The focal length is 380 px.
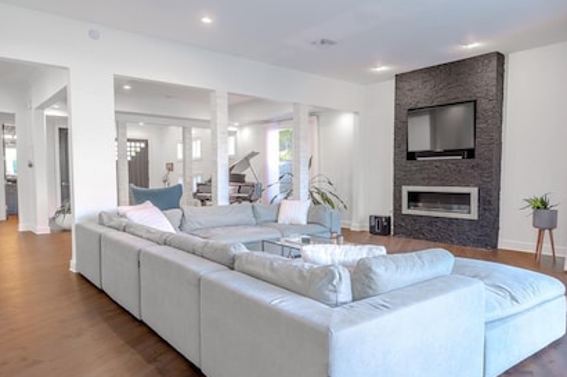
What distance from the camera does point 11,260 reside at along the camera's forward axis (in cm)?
511

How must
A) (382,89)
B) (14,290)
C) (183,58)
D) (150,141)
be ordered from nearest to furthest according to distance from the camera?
1. (14,290)
2. (183,58)
3. (382,89)
4. (150,141)

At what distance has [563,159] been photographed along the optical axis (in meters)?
5.16

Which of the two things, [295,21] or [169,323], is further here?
[295,21]

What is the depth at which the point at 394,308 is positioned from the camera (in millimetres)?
1574

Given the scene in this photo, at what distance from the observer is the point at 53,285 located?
13.2 feet

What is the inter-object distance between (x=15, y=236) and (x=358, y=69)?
6.68 meters

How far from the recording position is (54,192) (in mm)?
8647

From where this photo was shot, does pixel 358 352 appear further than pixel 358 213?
No

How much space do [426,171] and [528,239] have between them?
5.93ft

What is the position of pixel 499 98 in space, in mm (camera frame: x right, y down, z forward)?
(3227, -1337, 5640)

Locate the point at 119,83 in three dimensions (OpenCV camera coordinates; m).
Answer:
(-2.85, -1.84, 6.81)

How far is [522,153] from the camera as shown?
5584 millimetres

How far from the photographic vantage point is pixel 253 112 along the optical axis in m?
9.46

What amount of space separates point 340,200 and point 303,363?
685cm

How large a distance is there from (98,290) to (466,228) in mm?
5163

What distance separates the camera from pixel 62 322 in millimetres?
3032

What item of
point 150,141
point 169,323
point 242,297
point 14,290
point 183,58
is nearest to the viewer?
point 242,297

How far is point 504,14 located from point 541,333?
11.2 ft

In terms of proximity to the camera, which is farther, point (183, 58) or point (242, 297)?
point (183, 58)

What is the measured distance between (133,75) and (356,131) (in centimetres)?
449

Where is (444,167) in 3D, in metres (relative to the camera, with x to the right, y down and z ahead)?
(2.64, -0.34, 6.21)

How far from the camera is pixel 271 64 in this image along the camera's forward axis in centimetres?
627
